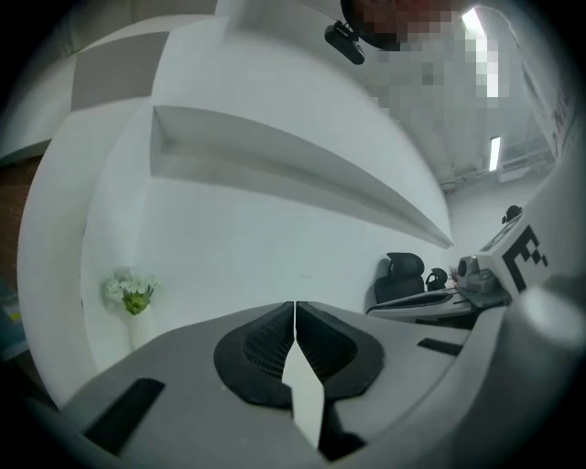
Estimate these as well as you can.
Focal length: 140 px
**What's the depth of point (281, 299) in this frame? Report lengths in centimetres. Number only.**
44.0

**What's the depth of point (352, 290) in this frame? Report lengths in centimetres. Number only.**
60.3

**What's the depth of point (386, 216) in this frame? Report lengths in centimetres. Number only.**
86.5

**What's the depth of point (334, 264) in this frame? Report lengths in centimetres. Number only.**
57.6

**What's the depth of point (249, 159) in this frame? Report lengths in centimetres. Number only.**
47.4

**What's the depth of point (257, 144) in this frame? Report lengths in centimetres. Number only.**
42.2

